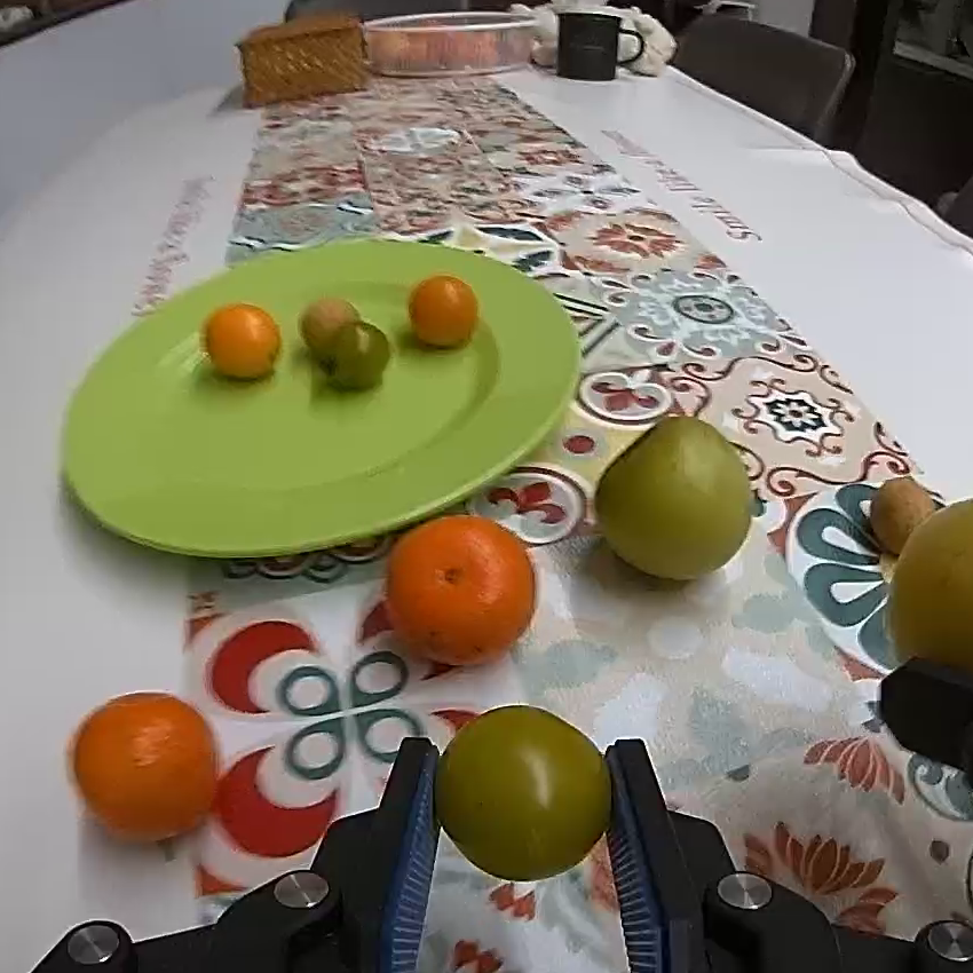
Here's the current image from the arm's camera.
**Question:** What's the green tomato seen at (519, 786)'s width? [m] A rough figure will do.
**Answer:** 0.03 metres

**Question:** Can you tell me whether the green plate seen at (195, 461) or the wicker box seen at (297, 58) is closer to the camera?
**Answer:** The green plate

